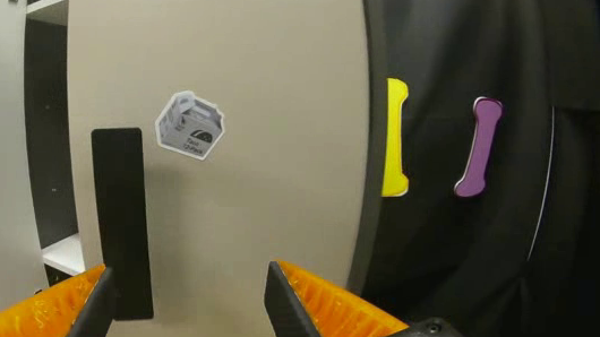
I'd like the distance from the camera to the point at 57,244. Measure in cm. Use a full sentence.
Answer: The point at 57,244 lies at roughly 45 centimeters from the camera.
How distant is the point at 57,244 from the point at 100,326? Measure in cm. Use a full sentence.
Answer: Measured in 3D, the distance from the point at 100,326 to the point at 57,244 is 47 centimeters.
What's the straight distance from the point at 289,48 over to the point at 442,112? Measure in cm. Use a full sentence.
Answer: The vector from the point at 289,48 to the point at 442,112 has a length of 68 centimeters.
